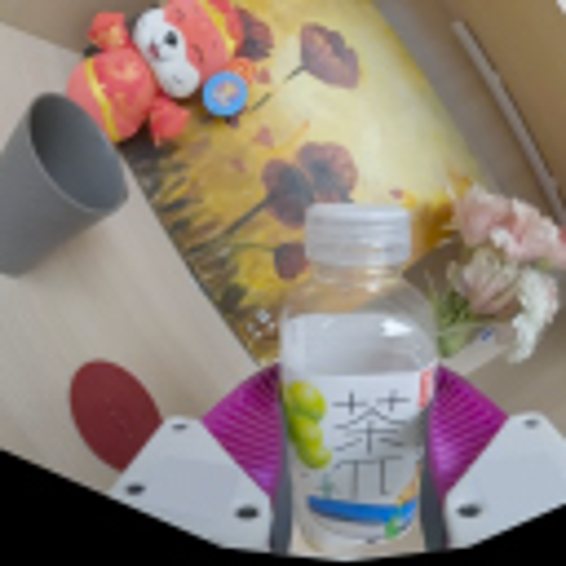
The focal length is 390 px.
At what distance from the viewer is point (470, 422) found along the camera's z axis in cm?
10.3

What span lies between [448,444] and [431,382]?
0.03 meters

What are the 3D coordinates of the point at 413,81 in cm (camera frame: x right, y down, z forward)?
(17.1, -26.7, 44.6)

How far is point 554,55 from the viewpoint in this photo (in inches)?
11.10

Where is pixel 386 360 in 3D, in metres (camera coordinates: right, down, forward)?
(0.030, 0.024, 0.113)

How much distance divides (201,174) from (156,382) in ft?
0.85

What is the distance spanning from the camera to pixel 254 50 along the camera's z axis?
0.44m

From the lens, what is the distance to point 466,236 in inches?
16.08

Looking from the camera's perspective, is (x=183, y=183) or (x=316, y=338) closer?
(x=316, y=338)

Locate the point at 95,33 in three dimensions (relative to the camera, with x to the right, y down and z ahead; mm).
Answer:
(-232, -265, 335)

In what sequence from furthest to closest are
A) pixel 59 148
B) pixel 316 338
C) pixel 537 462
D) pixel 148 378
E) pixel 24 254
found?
pixel 148 378 > pixel 59 148 > pixel 24 254 > pixel 316 338 > pixel 537 462

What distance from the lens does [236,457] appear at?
97 mm

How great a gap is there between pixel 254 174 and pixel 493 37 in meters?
0.37

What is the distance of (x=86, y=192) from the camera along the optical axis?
0.24 meters

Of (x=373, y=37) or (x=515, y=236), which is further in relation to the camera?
(x=373, y=37)

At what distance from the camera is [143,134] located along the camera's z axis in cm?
45.0

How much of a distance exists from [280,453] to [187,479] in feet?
0.09

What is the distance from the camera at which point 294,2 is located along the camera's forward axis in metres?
0.43

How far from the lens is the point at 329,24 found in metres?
0.43

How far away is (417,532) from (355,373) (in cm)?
40.4

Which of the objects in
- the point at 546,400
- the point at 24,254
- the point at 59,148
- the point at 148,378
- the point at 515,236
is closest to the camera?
the point at 24,254

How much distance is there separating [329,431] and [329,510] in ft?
0.13

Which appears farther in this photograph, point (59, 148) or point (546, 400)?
point (546, 400)
